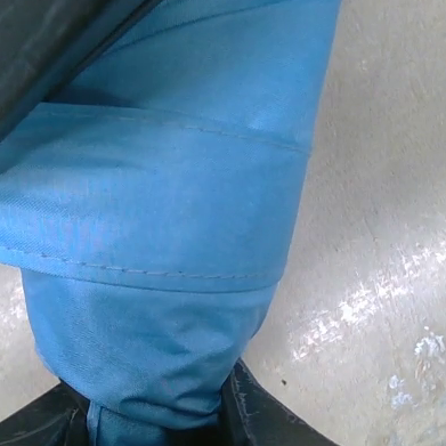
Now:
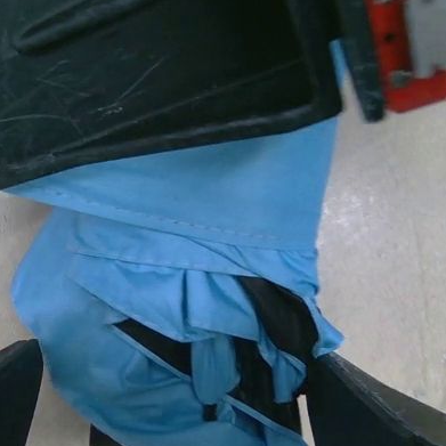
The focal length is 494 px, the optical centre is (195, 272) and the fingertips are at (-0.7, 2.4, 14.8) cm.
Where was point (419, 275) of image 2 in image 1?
[378, 267]
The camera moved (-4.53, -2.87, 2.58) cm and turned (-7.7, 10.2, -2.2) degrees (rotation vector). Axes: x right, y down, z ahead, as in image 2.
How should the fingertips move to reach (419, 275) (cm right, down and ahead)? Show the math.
Same point in image 1: (378, 267)
Lens distortion: small
Without the rotation = (378, 267) rotated by (7.7, -10.2, 2.2) degrees = (286, 207)
Disparity in x = 286 - 419 = -133 px
Pixels from centre = 286 - 195 = 91 px
Depth = (focal length × move right - pixels from centre × move ahead) / disparity = (494 × (-4.53) - 91 × 2.58) / (-133) = (-2237.82 - 234.78) / (-133) = -2472.6 / (-133) = 18.6 cm
Right of the camera = (x - centre x) × depth / focal length = (419 - 195) × 18.6 / 494 = 8.4 cm
Down from the camera = (y - centre y) × depth / focal length = (275 - 272) × 18.6 / 494 = 0.1 cm
From the fingertips = (right, down, depth) - fingertips = (8.4, 0.1, 18.6) - (-0.7, 2.4, 14.8) = (9.1, -2.3, 3.8) cm
Would closing now pinch that exact spot? no
